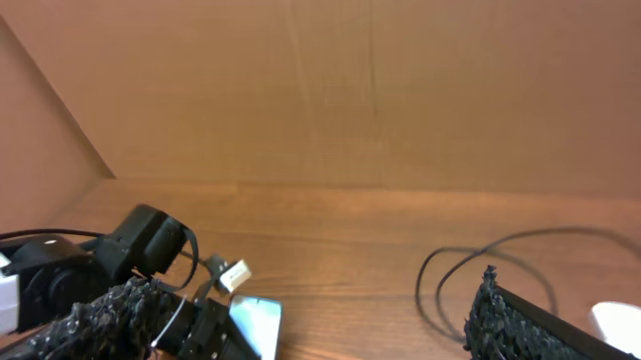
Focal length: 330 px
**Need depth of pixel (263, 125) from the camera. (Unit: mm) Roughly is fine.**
737 mm from the camera.

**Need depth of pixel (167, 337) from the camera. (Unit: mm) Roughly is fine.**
340 mm from the camera.

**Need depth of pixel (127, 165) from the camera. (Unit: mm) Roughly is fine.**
965 mm from the camera.

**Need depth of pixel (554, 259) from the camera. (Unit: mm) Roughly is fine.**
536 mm from the camera.

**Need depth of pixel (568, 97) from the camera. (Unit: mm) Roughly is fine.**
532 mm from the camera.

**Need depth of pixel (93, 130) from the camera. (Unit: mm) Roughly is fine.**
910 mm from the camera.

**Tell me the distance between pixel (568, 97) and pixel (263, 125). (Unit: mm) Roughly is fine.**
Straight line: 574 mm.

